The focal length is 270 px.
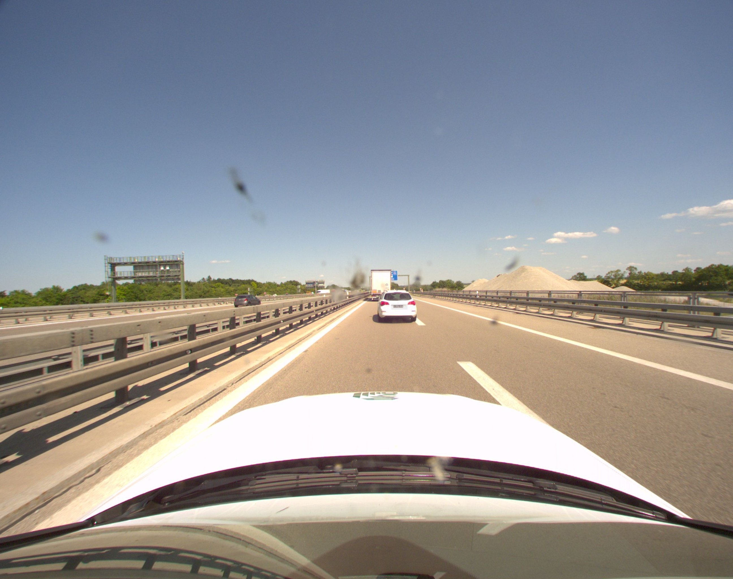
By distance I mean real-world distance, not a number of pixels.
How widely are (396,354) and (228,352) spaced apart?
3.96m

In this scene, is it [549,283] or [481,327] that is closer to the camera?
[481,327]

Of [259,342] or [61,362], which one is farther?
[259,342]

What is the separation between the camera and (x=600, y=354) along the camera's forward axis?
19.9ft

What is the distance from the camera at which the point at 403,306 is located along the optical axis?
1153cm

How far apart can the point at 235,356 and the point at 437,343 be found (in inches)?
200

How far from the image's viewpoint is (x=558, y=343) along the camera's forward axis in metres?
7.29

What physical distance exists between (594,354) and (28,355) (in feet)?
29.3

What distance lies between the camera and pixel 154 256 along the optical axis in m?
56.8

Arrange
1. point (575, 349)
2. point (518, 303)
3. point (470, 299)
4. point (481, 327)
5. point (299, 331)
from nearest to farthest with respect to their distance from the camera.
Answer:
point (575, 349)
point (299, 331)
point (481, 327)
point (518, 303)
point (470, 299)

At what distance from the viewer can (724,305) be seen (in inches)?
312

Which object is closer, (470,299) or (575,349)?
(575,349)

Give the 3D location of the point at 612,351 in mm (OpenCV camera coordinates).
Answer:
(5519, 1449, 6288)

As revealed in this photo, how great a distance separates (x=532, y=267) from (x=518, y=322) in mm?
78771

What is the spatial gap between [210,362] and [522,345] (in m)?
7.38

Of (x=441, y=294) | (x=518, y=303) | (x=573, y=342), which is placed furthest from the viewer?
(x=441, y=294)

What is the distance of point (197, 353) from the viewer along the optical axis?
443cm

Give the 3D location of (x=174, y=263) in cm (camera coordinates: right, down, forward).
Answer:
(-4016, -495, 5599)

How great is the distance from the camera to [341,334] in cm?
932

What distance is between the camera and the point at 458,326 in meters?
10.8

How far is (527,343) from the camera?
7.46m

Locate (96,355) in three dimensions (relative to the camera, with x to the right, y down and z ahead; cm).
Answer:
(-511, 125, 510)

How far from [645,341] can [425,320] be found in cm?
737
